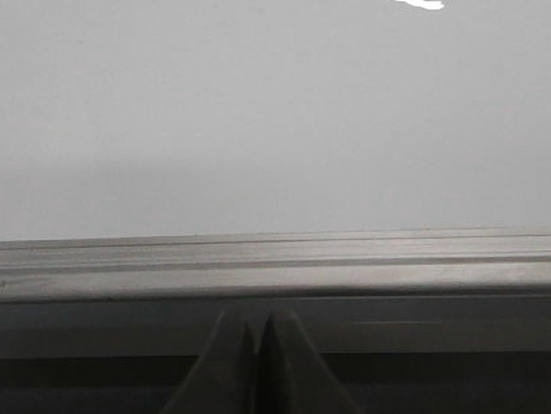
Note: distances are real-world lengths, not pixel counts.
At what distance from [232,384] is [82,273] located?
0.141 m

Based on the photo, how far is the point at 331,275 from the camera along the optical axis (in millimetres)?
210

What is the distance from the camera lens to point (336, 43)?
0.712ft

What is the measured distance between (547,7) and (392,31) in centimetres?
5.1

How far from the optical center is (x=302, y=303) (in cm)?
21.0

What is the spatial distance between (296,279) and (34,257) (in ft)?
0.293

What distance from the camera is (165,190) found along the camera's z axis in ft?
0.714

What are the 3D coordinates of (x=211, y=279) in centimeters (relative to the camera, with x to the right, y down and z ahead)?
(-2.1, 2.4, 21.3)

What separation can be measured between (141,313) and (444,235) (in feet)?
0.334

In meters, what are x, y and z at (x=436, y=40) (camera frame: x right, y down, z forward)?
(0.054, -0.056, 0.215)

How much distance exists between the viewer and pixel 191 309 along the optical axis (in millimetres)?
209

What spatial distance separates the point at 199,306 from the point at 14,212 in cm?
7.3

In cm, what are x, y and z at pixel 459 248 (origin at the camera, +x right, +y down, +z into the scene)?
(5.9, 1.3, 21.0)

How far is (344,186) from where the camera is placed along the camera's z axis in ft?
0.704

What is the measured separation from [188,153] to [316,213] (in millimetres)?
48

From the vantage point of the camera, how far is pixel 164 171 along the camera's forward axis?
8.59 inches

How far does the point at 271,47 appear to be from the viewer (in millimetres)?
218

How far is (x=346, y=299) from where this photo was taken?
20.9 centimetres
